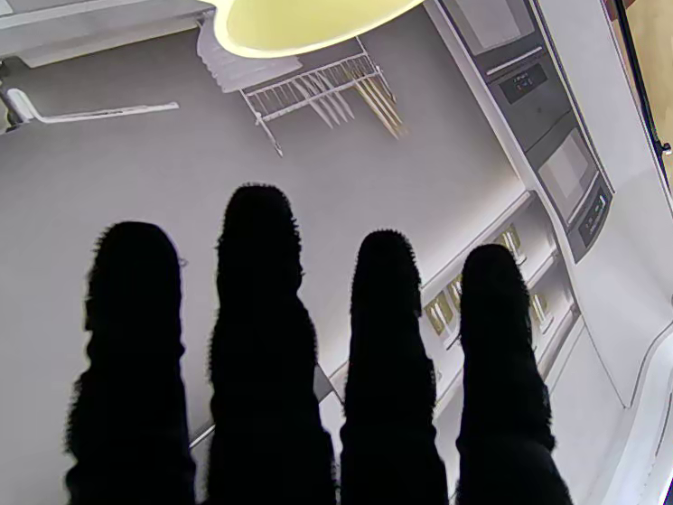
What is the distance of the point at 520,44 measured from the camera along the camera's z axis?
95.1 cm

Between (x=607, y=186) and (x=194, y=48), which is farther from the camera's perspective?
(x=607, y=186)

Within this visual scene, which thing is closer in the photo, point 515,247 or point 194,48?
point 194,48

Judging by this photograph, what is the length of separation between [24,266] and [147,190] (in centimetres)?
11.3

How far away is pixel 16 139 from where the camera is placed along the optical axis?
397mm

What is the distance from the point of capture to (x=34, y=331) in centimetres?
38.2

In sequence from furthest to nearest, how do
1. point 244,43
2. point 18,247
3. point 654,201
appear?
1. point 654,201
2. point 18,247
3. point 244,43

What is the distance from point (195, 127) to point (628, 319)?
3.038 feet

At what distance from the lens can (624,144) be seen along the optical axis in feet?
3.680

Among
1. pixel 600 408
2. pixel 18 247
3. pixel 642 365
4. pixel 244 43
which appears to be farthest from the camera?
pixel 642 365

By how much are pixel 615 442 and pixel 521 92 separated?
66.0 centimetres

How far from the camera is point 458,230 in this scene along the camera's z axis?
687mm

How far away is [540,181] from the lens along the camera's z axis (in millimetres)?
865

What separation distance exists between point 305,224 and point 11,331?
274 millimetres

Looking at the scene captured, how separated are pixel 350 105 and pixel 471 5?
0.435 m

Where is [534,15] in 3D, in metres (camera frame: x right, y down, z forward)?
(0.426, -0.509, 1.032)

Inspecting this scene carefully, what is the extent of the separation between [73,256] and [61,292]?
0.030 metres

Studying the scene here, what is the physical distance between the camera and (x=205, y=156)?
47.5cm

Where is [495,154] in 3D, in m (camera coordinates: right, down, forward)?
(0.259, -0.160, 0.790)

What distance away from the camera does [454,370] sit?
0.628 m

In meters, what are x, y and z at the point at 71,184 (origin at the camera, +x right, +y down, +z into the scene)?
(-0.218, -0.056, 0.412)

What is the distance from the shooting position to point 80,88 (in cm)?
42.9
